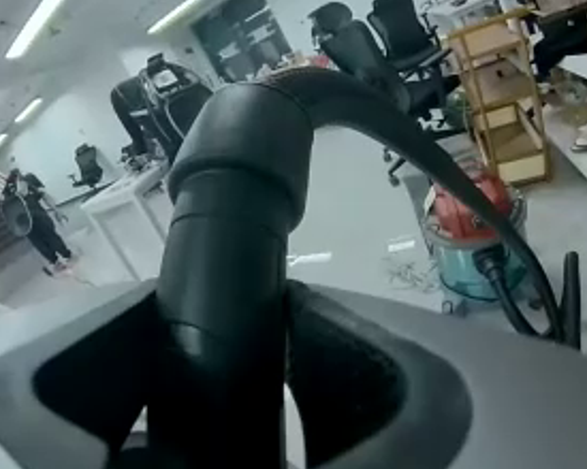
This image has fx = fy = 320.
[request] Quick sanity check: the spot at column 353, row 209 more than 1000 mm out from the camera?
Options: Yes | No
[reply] Yes
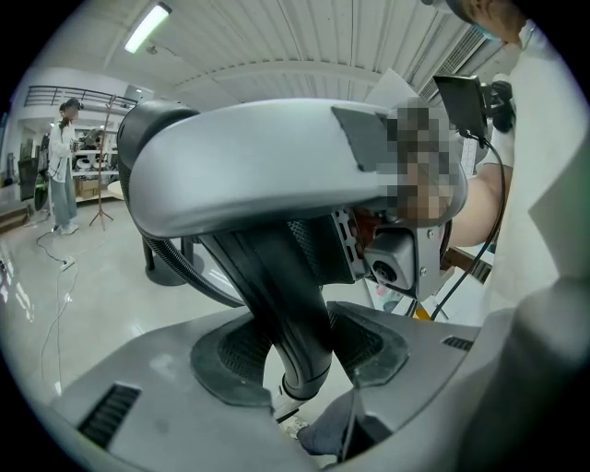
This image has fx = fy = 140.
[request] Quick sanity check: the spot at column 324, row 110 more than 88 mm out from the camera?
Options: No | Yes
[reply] No
